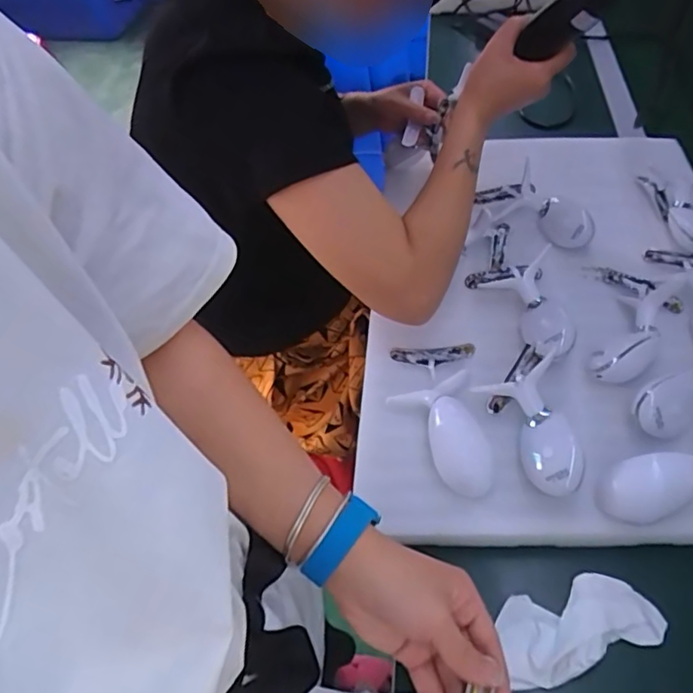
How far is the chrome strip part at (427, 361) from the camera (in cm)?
56.3
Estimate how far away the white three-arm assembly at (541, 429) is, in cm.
49.6
